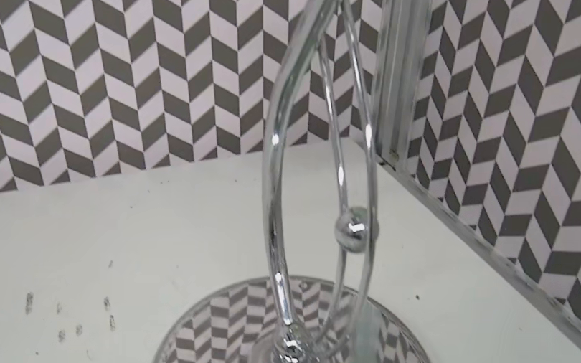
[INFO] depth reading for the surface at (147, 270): 36.4 cm
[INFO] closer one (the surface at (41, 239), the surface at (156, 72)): the surface at (41, 239)
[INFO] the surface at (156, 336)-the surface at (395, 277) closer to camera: the surface at (156, 336)
